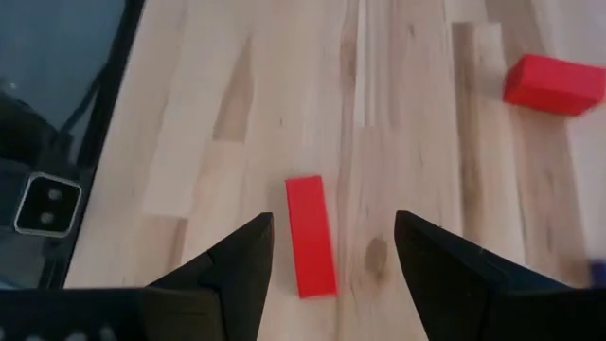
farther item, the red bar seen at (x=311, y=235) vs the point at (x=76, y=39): The point at (x=76, y=39).
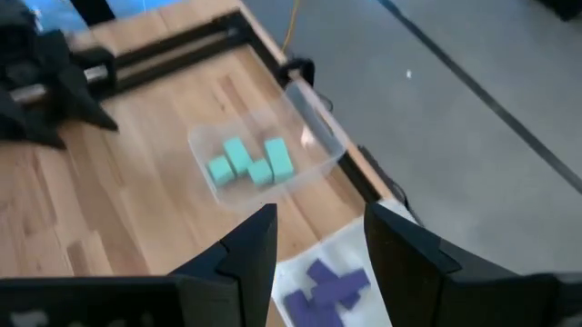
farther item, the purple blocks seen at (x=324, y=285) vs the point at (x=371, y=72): The point at (x=371, y=72).
